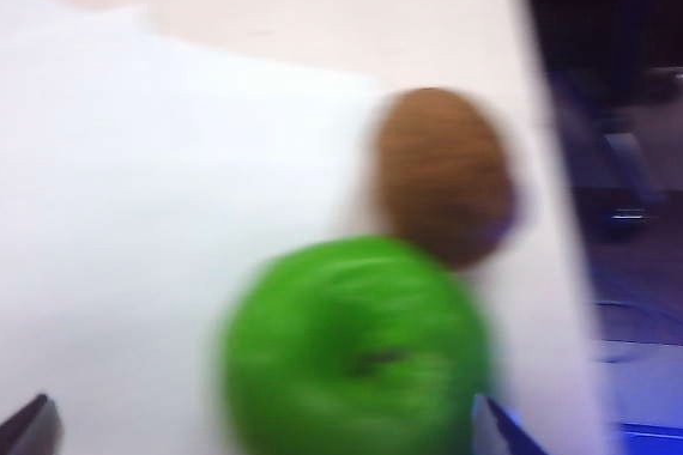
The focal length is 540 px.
If I nudge the brown kiwi horizontally to increase its separation from the gripper, does it move left or right?
right
Which of right or left would make the claim 'the brown kiwi isn't on the gripper's ___' a lie, judging by the camera view?
right
